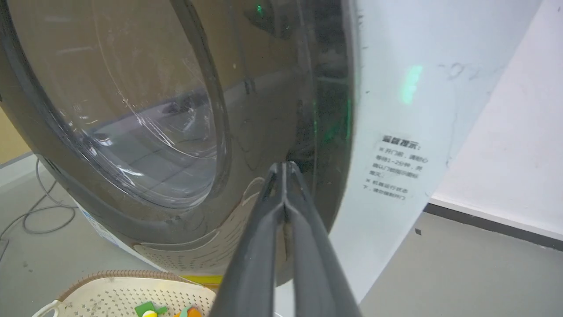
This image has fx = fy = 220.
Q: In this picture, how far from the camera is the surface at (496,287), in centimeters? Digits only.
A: 55.2
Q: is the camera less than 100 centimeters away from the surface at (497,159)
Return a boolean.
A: true
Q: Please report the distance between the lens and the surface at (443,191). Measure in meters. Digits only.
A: 0.680
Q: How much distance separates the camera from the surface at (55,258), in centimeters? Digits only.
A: 52.7
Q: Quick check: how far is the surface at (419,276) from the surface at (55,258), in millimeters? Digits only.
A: 965
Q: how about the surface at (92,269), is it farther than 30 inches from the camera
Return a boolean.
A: false
